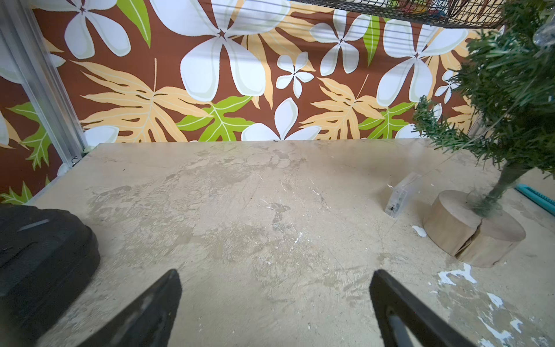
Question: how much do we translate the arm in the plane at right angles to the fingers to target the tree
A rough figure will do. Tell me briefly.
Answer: You'd go 21 cm right and 8 cm up.

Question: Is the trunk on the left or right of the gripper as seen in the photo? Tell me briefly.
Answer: I'm going with right.

